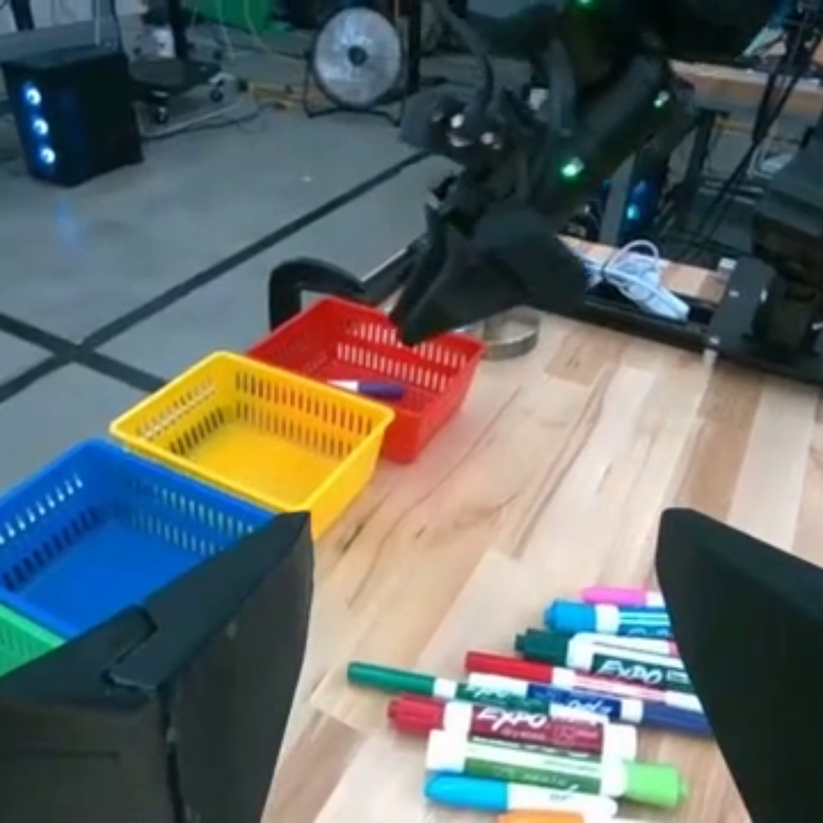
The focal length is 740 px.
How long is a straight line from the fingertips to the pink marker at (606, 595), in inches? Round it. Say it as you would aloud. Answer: fourteen inches
